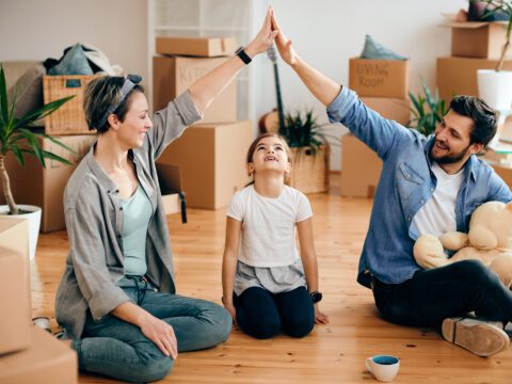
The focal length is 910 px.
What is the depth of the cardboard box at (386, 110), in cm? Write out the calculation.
Opposite edges: (360, 98), (410, 116)
Physical span ≈ 32.8 cm
Span in pixels = √((410 − 360)² + (116 − 98)²) = 53 px
Depth = focal length × physical span ÷ span in pixels = 910 × 32.8 ÷ 53 = 563.2 cm
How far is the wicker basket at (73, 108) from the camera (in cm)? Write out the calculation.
Opposite edges: (71, 75), (71, 135)
Physical span ≈ 30.5 cm
Span in pixels = 135 − 75 = 60 px
Depth = focal length × physical span ÷ span in pixels = 910 × 30.5 ÷ 60 = 462.6 cm
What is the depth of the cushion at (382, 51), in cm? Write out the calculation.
Opposite edges: (363, 47), (408, 58)
Physical span ≈ 28.5 cm
Span in pixels = √((408 − 363)² + (58 − 47)²) = 46 px
Depth = focal length × physical span ÷ span in pixels = 910 × 28.5 ÷ 46 = 563.8 cm
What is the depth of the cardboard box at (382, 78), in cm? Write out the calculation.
Opposite edges: (348, 76), (408, 79)
Physical span ≈ 36.7 cm
Span in pixels = √((408 − 348)² + (79 − 76)²) = 60 px
Depth = focal length × physical span ÷ span in pixels = 910 × 36.7 ÷ 60 = 556.6 cm
